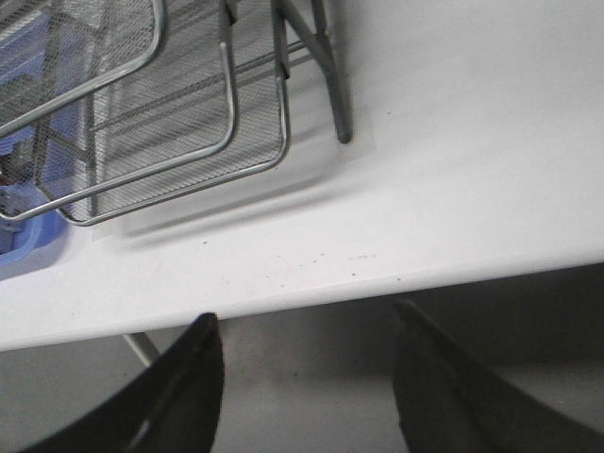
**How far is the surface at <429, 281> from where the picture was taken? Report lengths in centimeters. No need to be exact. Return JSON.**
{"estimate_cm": 30}

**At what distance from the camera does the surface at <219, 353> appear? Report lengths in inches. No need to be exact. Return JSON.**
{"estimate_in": 4}

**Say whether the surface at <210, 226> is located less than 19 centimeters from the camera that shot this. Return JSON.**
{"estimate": false}

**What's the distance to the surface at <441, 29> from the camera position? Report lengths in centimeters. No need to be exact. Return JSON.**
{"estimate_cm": 34}

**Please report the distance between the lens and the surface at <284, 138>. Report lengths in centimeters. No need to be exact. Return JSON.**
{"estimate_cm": 32}

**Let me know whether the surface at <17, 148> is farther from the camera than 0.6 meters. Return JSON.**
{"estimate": false}

